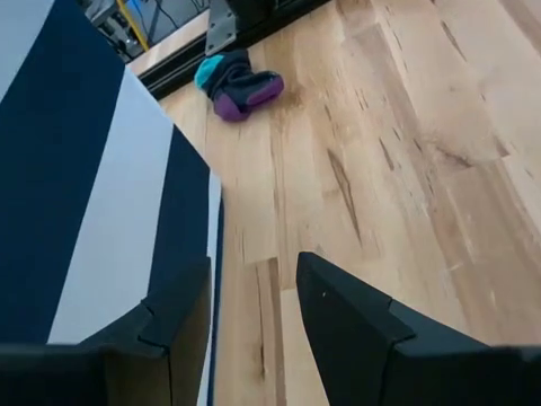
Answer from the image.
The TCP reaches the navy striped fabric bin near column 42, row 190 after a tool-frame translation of 4.1 in to the left, 0.0 in up and 3.1 in forward.
